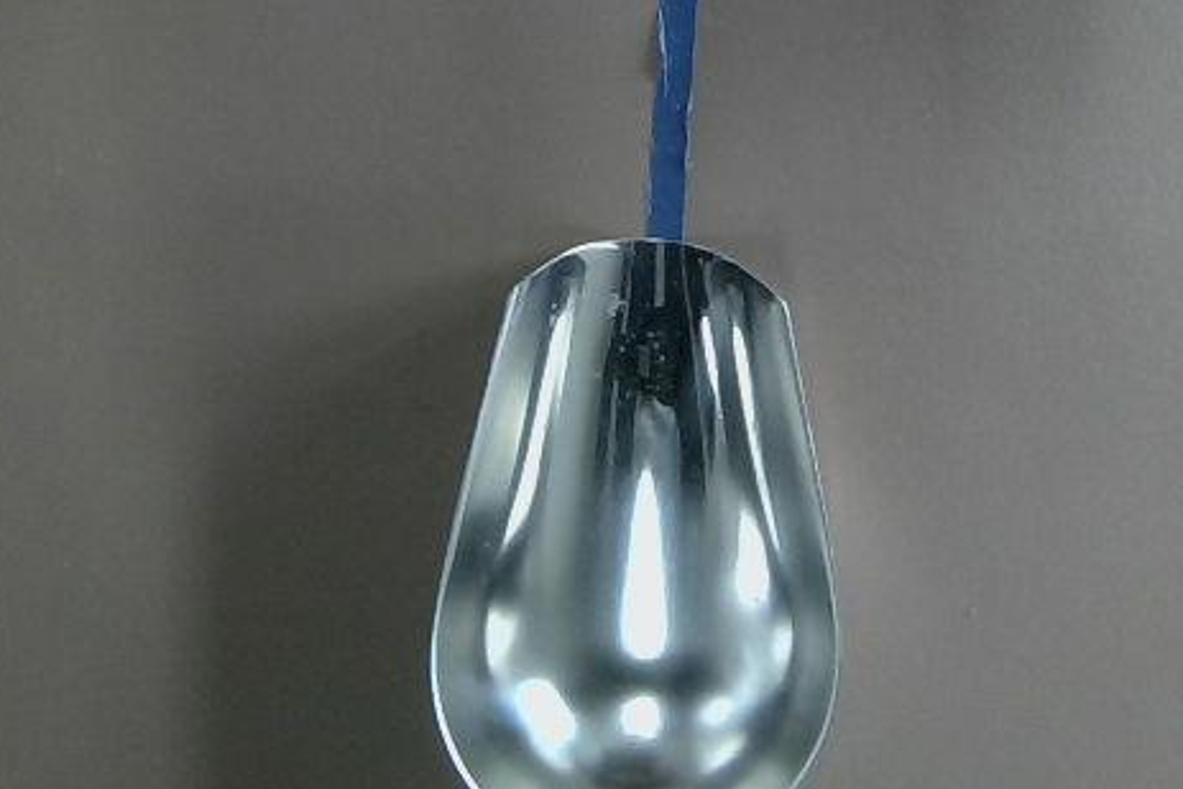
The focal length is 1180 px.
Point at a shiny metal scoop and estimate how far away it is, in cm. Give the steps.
Pixel: (634, 629)
Endpoints: (450, 546), (826, 546)
Span in the image = 826 - 450 = 376 px
Real span ≈ 9.5 cm
Distance = focal length · real span / span in the image = 1180 · 9.5 / 376 = 29.8 cm
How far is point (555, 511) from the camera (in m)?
0.296
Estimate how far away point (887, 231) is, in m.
0.316
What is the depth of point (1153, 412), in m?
0.318
